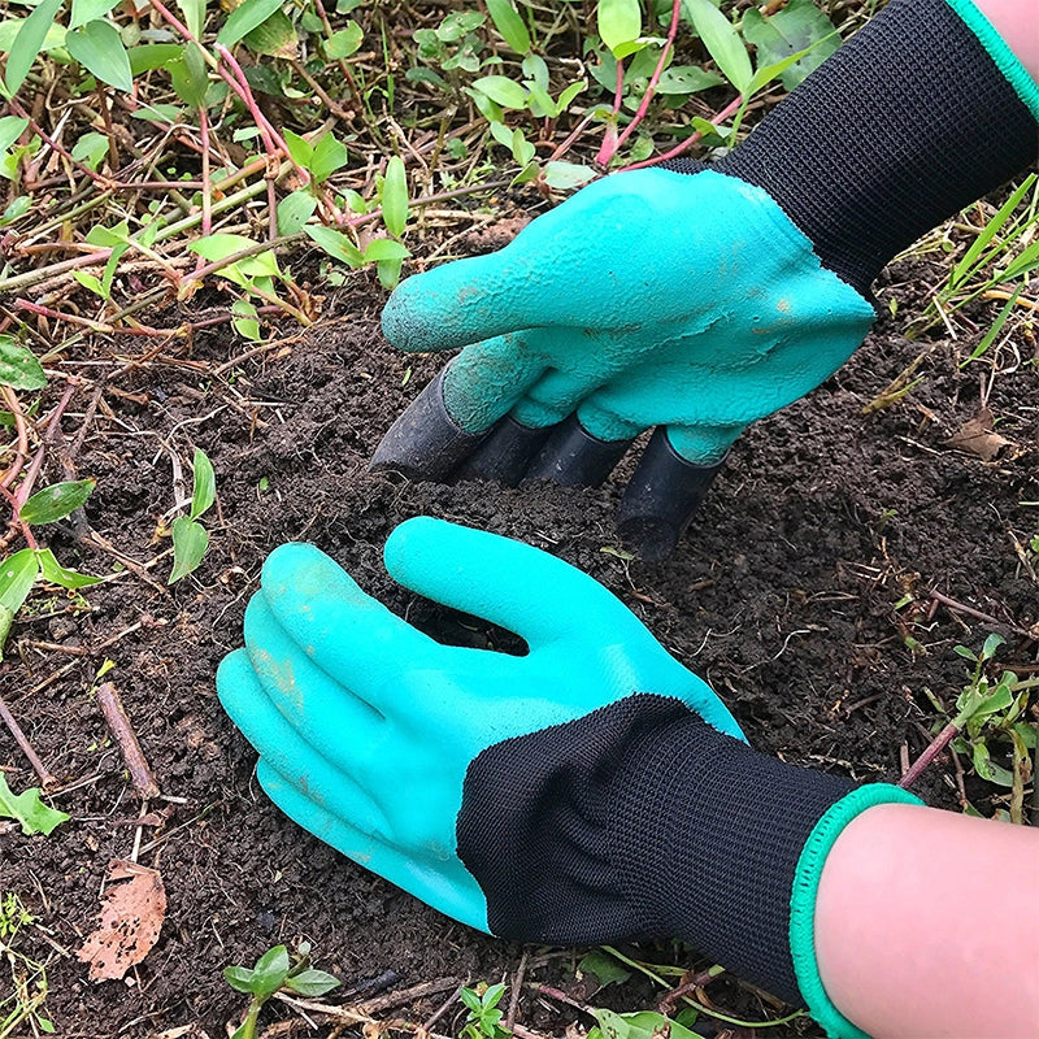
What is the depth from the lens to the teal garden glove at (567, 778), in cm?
46.6
